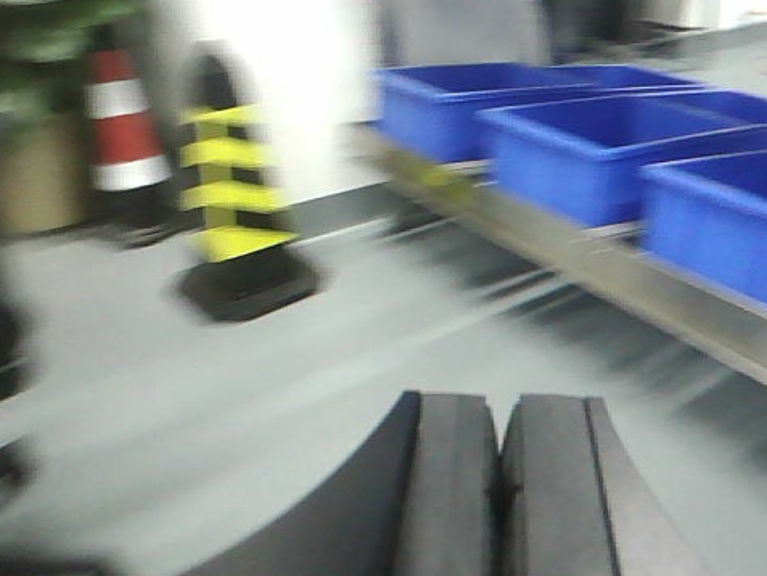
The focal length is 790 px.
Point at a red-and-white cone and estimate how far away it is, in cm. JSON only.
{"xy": [134, 169], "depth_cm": 221.6}
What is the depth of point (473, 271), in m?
2.193
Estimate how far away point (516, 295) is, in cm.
206.2
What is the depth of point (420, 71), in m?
2.090
